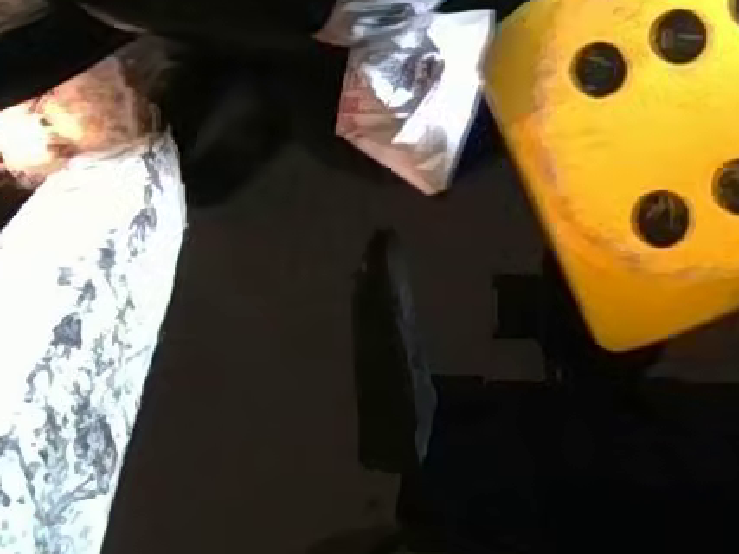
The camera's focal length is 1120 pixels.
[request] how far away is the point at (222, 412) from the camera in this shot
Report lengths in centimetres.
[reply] 21.1 cm
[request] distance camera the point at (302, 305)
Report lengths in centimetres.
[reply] 21.0 cm
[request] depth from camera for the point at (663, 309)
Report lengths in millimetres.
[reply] 149 mm
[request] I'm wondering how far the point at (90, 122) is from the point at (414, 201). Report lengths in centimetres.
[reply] 6.3 cm
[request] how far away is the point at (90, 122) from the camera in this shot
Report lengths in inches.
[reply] 8.5 in
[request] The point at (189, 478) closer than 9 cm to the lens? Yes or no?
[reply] no
